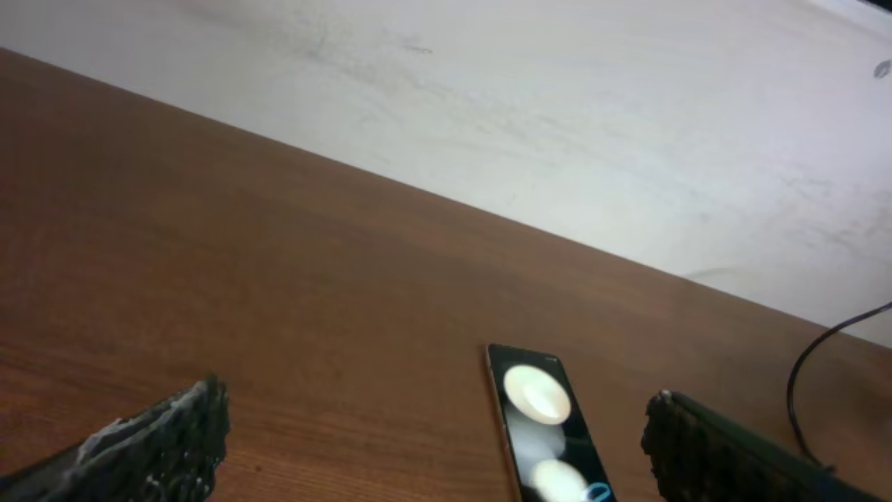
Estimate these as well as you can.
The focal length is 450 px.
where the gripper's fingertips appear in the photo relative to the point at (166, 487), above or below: Above
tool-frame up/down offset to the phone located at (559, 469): Down: 19 centimeters
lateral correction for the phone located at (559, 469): Right
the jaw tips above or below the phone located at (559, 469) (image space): Above
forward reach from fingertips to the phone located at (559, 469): 14 centimeters
